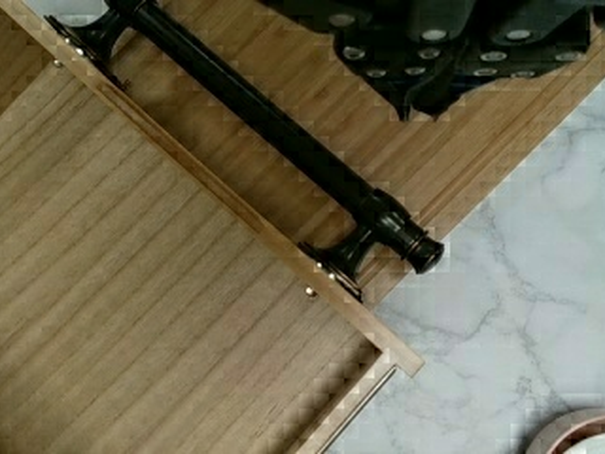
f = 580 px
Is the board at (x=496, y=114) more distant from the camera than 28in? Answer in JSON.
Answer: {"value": false}
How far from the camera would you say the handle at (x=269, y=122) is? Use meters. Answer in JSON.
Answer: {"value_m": 0.380}
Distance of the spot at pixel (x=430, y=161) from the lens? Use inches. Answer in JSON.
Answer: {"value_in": 16.8}
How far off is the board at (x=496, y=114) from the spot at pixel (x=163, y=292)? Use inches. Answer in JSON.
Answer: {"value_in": 10.9}
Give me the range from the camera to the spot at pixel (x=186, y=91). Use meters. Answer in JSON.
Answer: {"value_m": 0.455}
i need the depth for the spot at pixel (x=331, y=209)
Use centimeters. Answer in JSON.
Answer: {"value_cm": 43.2}
